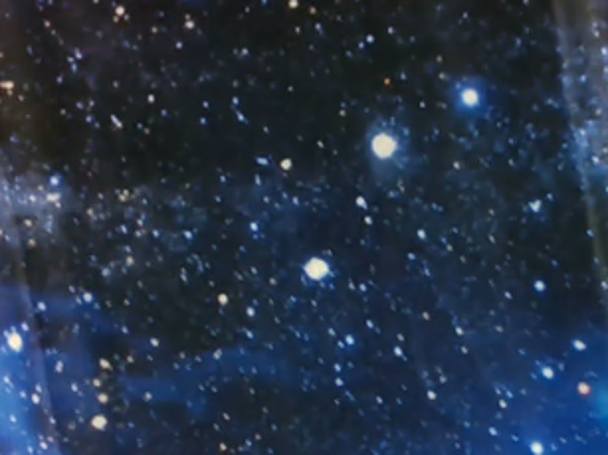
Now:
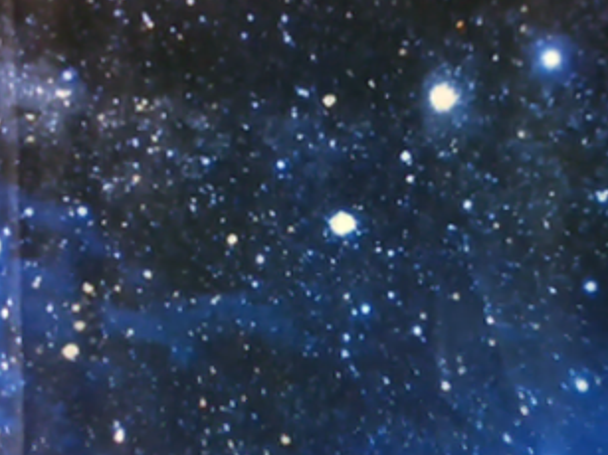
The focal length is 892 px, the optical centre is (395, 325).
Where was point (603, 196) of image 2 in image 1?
[535, 207]
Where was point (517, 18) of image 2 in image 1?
[435, 68]
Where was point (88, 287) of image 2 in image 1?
[104, 363]
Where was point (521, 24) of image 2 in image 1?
[439, 72]
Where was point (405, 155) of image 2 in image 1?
[359, 200]
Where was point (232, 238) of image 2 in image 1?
[223, 297]
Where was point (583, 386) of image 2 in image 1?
[549, 374]
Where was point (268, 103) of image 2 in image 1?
[233, 175]
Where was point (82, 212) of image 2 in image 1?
[87, 298]
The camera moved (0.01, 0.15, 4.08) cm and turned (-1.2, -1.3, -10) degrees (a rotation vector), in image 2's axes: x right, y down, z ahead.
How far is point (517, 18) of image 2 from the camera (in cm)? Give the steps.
In image 1: (435, 68)
Lens distortion: small
Without the rotation = (435, 68) rotated by (1.2, 1.3, 10) degrees = (502, 60)
Disparity in y = 60 - 18 = 42 px
Pixels from centre = 60 - 325 = -265 px
Depth = (focal length * move down - pixels from centre * move ahead) / disparity = (892 * 0.15 - (-265) * 4.08) / 42 = (133.8 - (-1081.2)) / 42 = 1215 / 42 = 28.9 cm
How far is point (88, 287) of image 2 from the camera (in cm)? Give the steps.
In image 1: (104, 363)
Lens distortion: small
Without the rotation = (104, 363) rotated by (1.2, 1.3, 10) degrees = (126, 295)
Disparity in x = 126 - 88 = 38 px
Pixels from centre = 126 - 395 = -269 px
Depth = (focal length * move right - pixels from centre * move ahead) / disparity = (892 * 0.01 - (-269) * 4.08) / 38 = (8.92 - (-1097.52)) / 38 = 1106.44 / 38 = 29.1 cm
